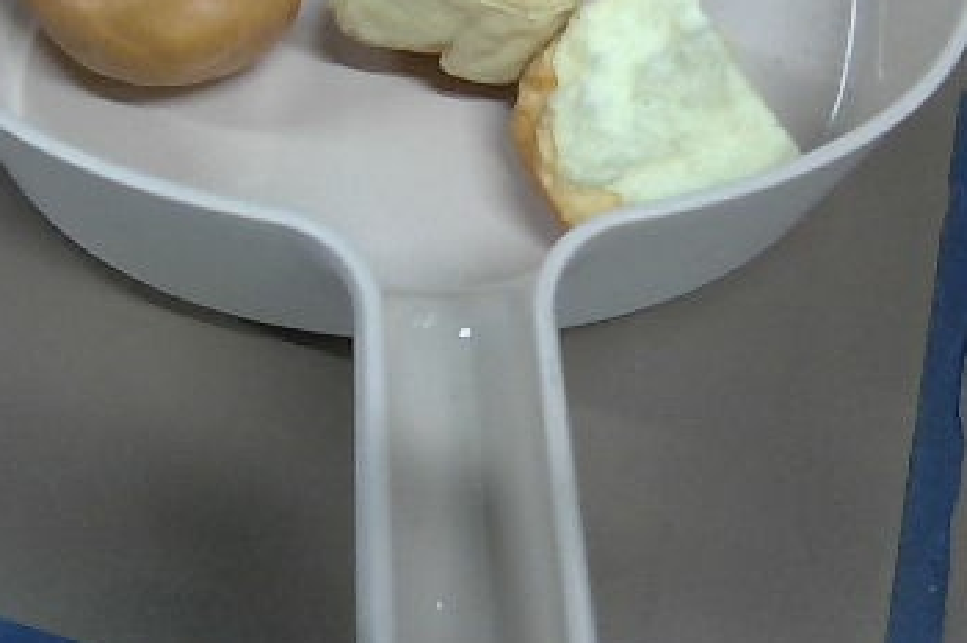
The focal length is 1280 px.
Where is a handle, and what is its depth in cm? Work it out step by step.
Position in the image: (476, 641)
Opposite edges: (361, 630), (590, 609)
Span in pixels = √((590 - 361)² + (630 - 609)²) = 230 px
True span ≈ 2.5 cm
Depth = focal length · true span / span in pixels = 1280 · 2.5 / 230 = 13.9 cm
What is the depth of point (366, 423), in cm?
16.2
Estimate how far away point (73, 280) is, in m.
0.283
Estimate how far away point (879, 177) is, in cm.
28.9
